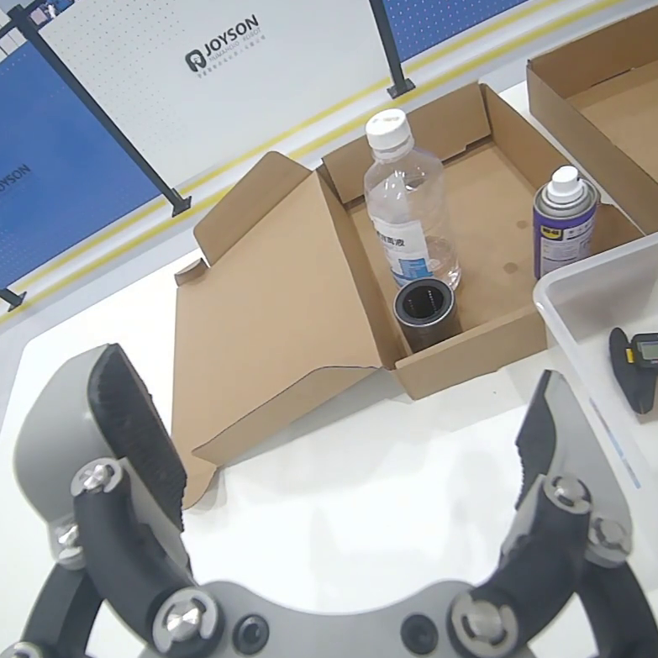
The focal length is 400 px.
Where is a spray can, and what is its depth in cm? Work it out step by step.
Position in the image: (564, 224)
Edge pixels: (533, 222), (595, 222)
Apparent size = 595 - 533 = 62 px
True size ≈ 4.4 cm
Distance from the camera = focal length · true size / apparent size = 400 · 4.4 / 62 = 28.4 cm
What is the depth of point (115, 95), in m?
2.014
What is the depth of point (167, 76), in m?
1.994
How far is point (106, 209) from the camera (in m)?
2.524
